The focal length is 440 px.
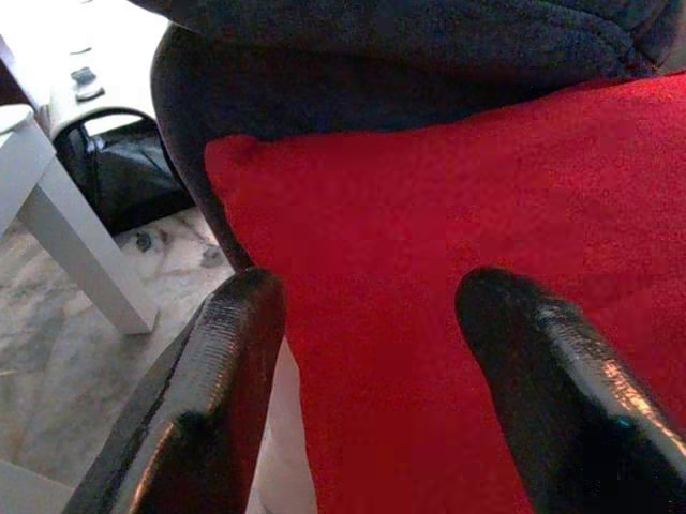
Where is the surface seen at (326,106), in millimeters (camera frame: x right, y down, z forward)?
(-10, -68, 198)

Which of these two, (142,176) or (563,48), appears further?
(142,176)

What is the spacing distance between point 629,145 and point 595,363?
125mm

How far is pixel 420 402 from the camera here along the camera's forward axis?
0.507ft

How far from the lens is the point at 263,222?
19.1 cm

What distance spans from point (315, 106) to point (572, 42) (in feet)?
0.350

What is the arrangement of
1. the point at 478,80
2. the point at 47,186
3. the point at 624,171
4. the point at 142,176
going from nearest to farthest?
the point at 624,171 < the point at 478,80 < the point at 47,186 < the point at 142,176

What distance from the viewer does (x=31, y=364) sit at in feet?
2.225

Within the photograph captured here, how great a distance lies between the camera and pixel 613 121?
154mm

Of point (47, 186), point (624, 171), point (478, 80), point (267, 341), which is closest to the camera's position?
point (267, 341)

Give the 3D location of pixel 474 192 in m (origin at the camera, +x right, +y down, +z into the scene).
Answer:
(0.046, -0.023, 0.159)

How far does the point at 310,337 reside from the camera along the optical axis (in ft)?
0.569

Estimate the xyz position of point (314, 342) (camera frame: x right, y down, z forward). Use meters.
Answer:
(-0.013, 0.035, 0.173)

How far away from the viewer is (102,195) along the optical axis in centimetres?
80.4

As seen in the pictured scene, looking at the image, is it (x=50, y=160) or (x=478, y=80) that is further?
(x=50, y=160)

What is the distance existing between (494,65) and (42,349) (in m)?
0.798

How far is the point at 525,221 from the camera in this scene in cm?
15.2

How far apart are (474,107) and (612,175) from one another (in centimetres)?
6.7

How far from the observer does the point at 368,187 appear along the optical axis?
171 millimetres

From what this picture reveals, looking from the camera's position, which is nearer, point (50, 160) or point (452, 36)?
point (452, 36)

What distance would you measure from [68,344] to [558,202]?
78.1cm

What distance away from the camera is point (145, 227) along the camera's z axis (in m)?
0.846

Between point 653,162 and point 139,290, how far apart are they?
0.668m
